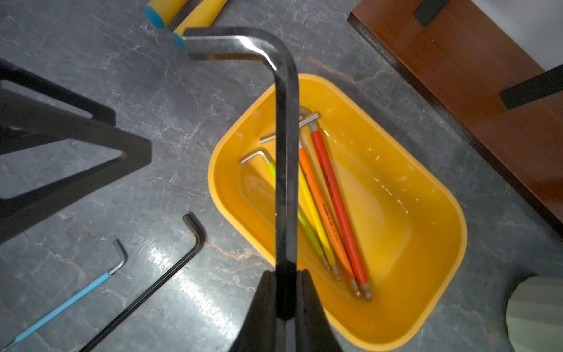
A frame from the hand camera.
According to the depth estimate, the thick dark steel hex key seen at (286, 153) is 7.6 cm from the camera.
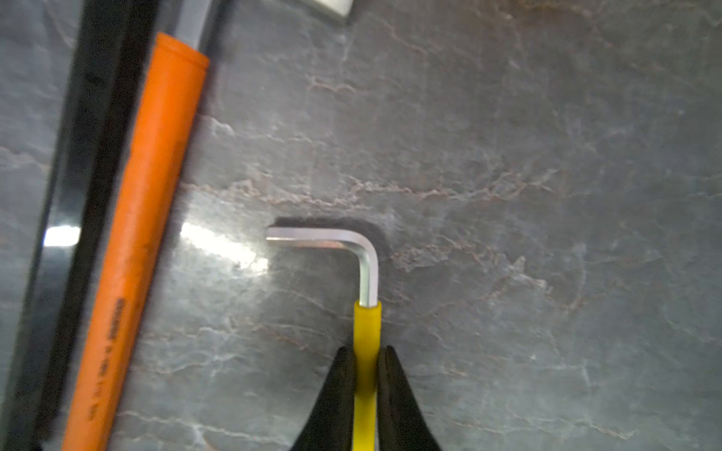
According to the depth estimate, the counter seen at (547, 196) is 9.2 cm from the camera.
